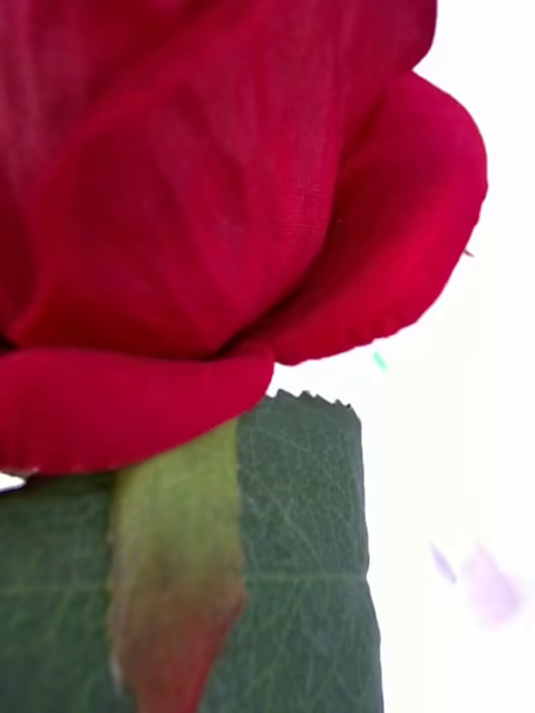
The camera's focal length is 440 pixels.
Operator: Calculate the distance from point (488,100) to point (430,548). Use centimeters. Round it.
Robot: 26 cm
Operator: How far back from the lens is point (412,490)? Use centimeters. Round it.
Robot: 24 cm
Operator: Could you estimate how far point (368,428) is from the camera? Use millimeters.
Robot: 237 mm
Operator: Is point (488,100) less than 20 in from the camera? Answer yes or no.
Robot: yes
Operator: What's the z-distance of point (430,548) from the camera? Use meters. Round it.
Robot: 0.24 m
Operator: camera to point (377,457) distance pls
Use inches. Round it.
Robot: 9 in
